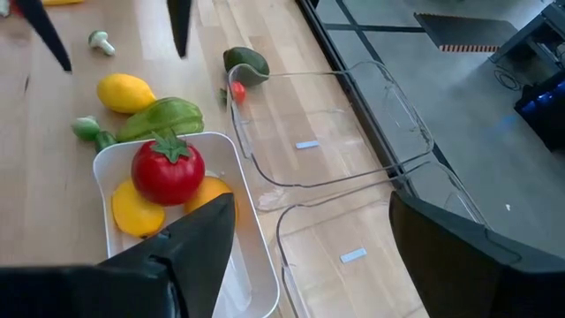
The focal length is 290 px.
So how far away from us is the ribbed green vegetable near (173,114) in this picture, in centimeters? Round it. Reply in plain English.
The camera is 34 cm from the ribbed green vegetable near (173,114).

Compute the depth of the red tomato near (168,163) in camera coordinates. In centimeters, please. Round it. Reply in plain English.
I'd say 26 cm.

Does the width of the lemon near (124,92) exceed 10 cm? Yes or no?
No.

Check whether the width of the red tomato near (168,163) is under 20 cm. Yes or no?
Yes.

